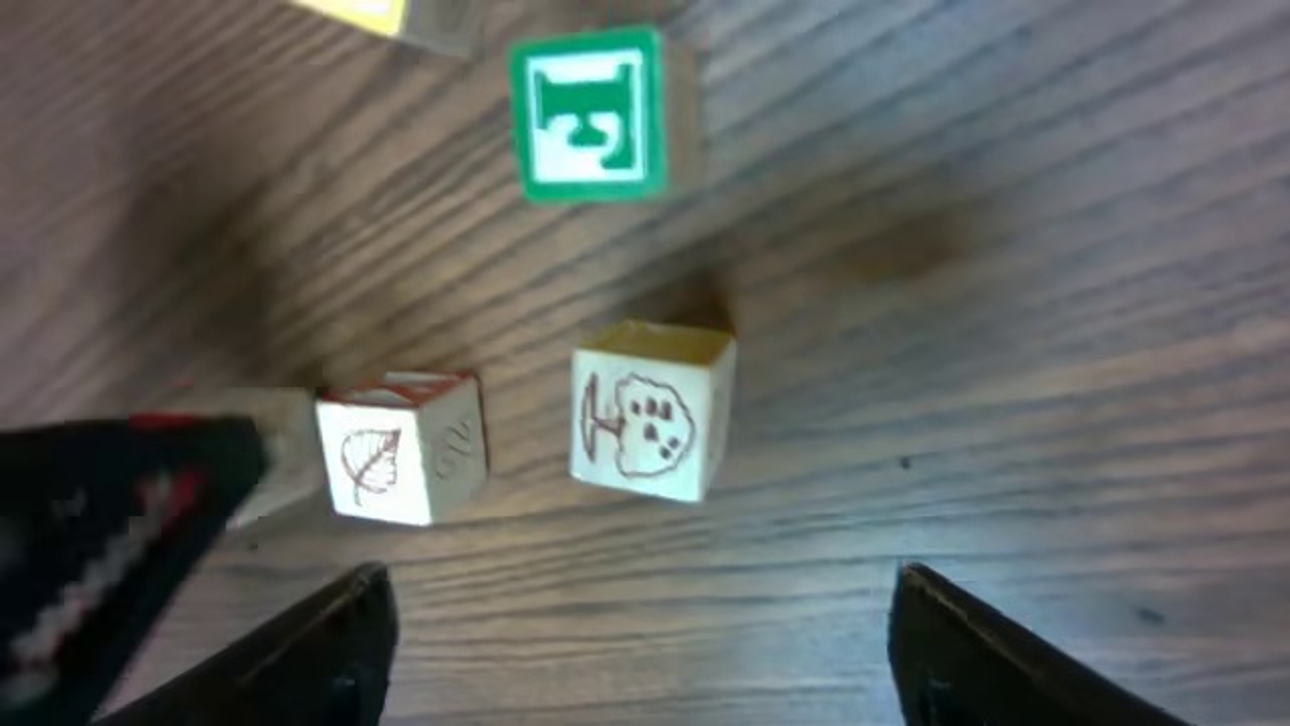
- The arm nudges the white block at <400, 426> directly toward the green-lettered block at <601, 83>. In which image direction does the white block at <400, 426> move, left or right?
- right
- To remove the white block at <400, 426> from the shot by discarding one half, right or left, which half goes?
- left
